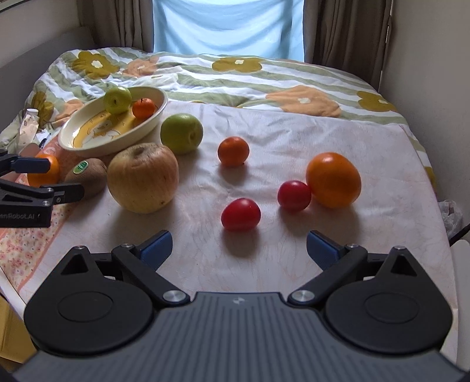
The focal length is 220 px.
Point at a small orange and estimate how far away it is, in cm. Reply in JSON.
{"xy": [333, 179], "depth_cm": 19.3}
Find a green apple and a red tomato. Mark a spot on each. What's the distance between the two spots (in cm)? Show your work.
Green apple: at (181, 132), depth ~ 24.9 cm
Red tomato: at (242, 215), depth ~ 18.8 cm
Difference across the image ~ 11.2 cm
Depth difference = 24.9 - 18.8 = 6.1 cm
Straight-line distance = sqrt(difference across the image**2 + depth difference**2) = sqrt(11.2**2 + 6.1**2) = 12.8 cm
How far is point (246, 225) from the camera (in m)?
0.19
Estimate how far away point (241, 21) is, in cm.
123.5
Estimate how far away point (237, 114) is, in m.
0.34
